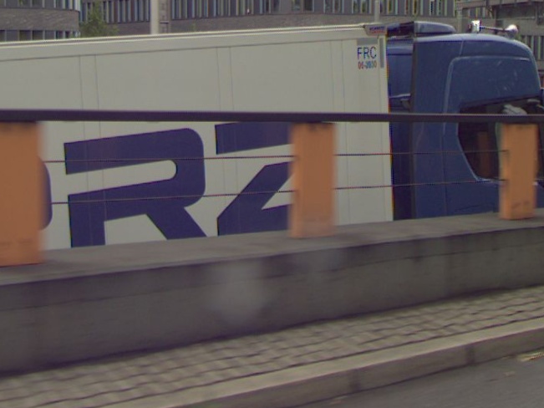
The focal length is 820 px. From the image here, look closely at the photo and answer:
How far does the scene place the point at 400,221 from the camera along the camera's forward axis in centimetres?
816

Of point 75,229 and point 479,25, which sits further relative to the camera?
point 479,25

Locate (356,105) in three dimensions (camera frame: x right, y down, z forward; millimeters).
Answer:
(755, -872, 7639)

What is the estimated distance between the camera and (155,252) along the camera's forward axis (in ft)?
20.6

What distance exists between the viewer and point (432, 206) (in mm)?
8483

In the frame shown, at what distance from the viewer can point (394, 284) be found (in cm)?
555

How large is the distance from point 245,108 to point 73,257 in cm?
183

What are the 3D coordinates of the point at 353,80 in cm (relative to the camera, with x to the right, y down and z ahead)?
(73, -110, 765)

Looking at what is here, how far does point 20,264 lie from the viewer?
4.07 m

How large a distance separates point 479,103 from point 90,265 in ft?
15.7

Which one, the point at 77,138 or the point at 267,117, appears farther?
the point at 267,117

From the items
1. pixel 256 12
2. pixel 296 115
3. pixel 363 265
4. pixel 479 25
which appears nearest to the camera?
pixel 363 265

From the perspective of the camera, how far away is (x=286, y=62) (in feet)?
22.5

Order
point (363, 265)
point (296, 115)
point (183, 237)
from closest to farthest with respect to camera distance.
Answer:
point (363, 265) < point (183, 237) < point (296, 115)

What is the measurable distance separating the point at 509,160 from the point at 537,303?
1.01 m

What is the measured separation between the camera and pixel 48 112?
5603mm

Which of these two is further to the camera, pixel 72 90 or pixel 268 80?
pixel 268 80

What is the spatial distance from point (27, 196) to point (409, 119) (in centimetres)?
503

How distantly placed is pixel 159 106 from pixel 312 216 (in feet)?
5.37

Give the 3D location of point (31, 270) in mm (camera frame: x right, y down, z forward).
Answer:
(-1217, 324, 4103)

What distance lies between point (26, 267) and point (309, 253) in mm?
1903

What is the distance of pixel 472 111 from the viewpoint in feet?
29.0

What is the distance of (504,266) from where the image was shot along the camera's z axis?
6.27 metres
